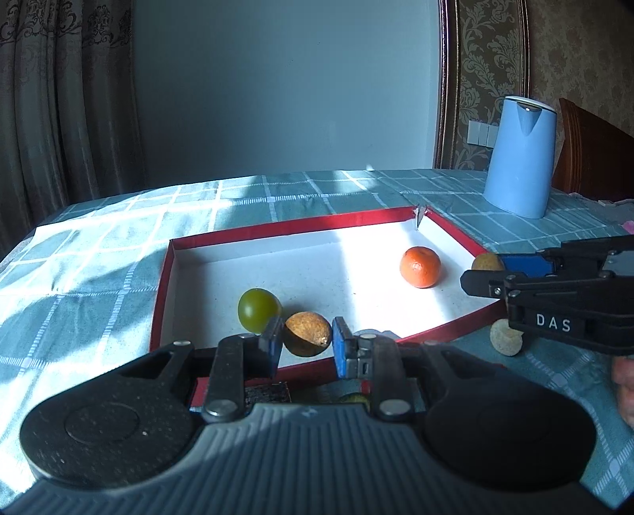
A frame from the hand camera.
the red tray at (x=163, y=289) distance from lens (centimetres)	23.3
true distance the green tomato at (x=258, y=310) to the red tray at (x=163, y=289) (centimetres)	9.3
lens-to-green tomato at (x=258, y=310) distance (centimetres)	21.2
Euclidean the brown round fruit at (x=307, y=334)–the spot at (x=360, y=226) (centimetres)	23.7
